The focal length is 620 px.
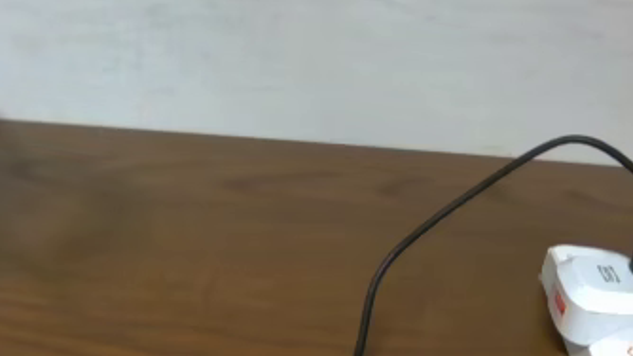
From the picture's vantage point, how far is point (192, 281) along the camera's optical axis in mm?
409

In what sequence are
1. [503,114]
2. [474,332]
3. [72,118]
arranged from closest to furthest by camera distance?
[474,332]
[503,114]
[72,118]

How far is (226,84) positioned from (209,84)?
0.055 feet

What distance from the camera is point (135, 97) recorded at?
2.060ft

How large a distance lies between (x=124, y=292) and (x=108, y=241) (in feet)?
0.220

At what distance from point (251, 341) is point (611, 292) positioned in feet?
0.661

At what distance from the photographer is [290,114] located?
61.5 cm

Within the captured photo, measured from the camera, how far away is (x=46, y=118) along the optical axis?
0.650 metres

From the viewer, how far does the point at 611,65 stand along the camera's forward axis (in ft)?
1.827

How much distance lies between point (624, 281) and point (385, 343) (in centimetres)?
13.6

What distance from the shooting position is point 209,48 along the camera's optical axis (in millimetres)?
596

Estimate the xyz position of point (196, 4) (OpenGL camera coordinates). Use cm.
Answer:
(-10.9, 15.6, -58.1)

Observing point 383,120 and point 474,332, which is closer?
point 474,332

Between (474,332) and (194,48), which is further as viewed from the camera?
(194,48)

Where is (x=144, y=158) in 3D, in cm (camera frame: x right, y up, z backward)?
(-15.9, 1.7, -58.3)

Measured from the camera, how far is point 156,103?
2.057ft

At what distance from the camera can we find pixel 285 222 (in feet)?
1.575

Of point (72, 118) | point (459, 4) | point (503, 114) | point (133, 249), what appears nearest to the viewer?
point (133, 249)

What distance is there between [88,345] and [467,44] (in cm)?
40.5

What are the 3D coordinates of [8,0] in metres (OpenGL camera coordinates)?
(-0.288, 0.164, -0.603)

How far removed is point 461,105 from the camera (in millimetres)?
588

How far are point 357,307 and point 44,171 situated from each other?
32.5 centimetres
